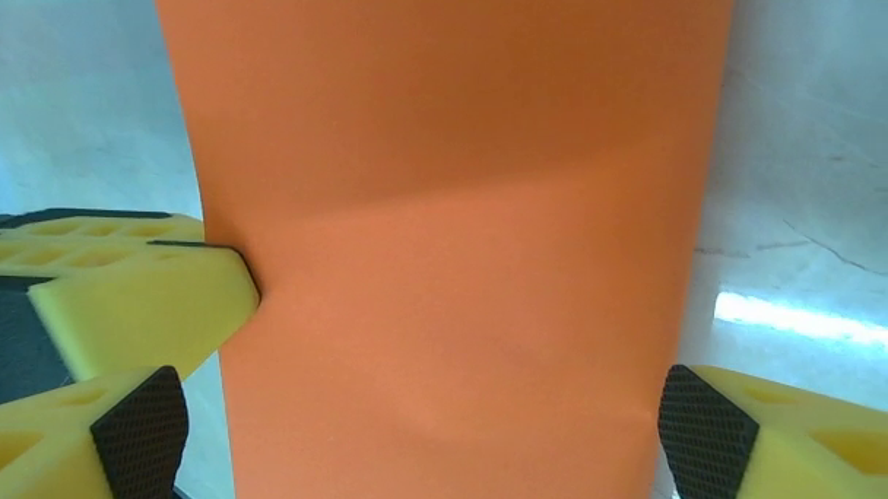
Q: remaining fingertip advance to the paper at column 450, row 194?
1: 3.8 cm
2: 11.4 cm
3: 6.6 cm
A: 1
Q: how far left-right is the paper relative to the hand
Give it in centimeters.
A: 0.6 cm to the right
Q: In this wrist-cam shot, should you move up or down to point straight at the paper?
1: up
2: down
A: 1
